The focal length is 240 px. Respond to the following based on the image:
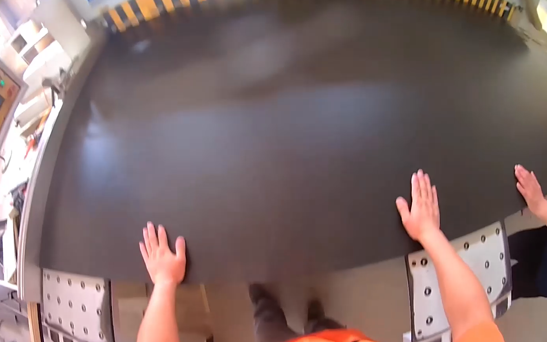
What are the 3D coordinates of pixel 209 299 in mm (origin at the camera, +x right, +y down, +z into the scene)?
(-391, 808, 1321)

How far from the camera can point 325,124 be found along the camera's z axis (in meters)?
1.252

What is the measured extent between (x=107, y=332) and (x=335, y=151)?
125.3cm

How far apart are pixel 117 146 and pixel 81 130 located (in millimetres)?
187

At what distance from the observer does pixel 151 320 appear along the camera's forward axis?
1.081 feet

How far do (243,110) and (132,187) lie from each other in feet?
2.329

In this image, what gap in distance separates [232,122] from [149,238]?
0.868 metres

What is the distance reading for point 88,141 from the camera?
0.771m

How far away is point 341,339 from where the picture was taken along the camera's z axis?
1.546 feet

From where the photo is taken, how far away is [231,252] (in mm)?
1346

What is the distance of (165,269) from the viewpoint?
1.529 ft

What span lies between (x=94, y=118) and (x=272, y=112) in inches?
35.44

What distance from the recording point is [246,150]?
1.318 meters

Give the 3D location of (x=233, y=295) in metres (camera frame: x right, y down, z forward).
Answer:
(-0.238, 0.768, 1.328)

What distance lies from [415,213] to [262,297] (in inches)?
44.25

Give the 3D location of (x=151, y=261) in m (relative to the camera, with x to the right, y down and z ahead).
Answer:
(-0.290, 0.218, 0.495)

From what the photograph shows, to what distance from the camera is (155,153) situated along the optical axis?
1.100 m

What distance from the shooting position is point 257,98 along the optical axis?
1332 mm
